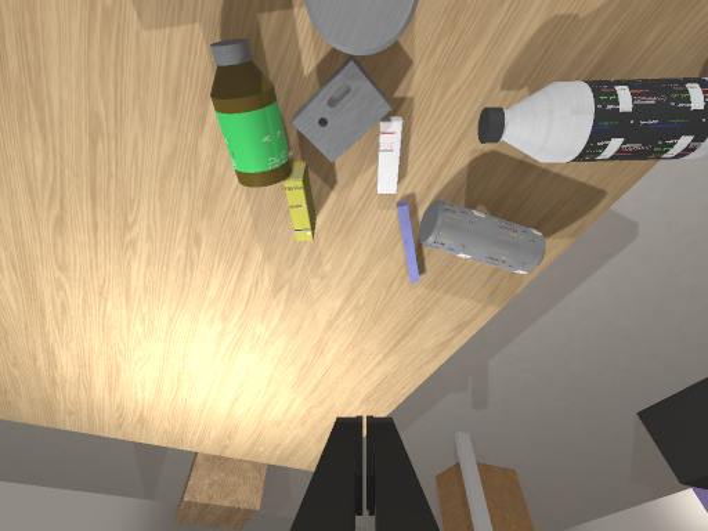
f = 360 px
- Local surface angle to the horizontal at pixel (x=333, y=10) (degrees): 0 deg
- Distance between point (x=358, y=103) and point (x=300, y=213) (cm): 11.9 cm
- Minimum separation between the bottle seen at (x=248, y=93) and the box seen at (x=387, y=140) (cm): 8.7 cm
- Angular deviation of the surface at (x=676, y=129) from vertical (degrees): 82 deg
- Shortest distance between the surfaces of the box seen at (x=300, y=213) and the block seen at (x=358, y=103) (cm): 2.6 cm
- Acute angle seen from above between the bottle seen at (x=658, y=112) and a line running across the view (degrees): 2 deg
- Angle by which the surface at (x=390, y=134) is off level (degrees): 0 deg
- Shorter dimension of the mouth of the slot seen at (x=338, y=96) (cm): 0.9 cm
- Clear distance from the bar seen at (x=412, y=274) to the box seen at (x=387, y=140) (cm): 1.9 cm
